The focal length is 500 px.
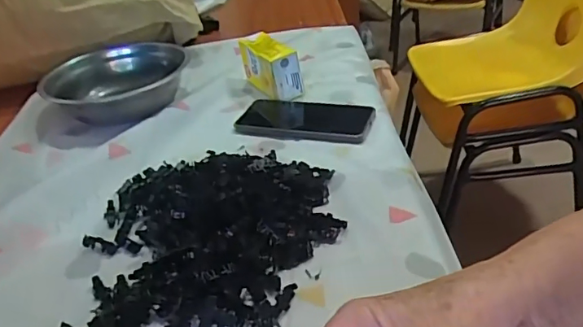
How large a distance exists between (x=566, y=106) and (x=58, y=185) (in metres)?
0.95

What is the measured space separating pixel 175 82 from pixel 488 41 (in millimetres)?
828

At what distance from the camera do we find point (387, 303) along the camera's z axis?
248 mm

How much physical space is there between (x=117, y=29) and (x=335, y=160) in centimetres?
48.2

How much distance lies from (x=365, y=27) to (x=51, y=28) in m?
1.78

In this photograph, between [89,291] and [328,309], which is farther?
[89,291]

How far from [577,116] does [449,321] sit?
96.3 cm

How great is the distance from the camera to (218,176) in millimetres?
499

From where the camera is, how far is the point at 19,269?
1.451 ft

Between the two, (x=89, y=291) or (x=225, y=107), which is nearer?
(x=89, y=291)

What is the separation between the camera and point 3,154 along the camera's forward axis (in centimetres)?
62.3

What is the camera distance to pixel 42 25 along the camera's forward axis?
76.1cm

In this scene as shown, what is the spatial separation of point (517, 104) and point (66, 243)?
88.1 cm

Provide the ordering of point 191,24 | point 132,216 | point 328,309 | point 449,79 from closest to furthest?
point 328,309
point 132,216
point 191,24
point 449,79

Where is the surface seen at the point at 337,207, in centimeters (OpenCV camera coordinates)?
(4.3, 4.1, 47.4)

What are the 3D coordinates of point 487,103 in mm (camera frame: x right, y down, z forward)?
(395, -121, 1015)

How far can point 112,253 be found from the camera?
0.46m

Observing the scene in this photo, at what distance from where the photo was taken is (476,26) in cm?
249.0

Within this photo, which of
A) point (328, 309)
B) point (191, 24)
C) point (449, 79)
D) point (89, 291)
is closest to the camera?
point (328, 309)

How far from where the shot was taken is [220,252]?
0.42m

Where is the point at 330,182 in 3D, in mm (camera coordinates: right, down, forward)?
(40, 19, 505)

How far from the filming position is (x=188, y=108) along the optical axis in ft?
2.18

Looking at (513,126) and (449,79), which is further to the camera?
(449,79)
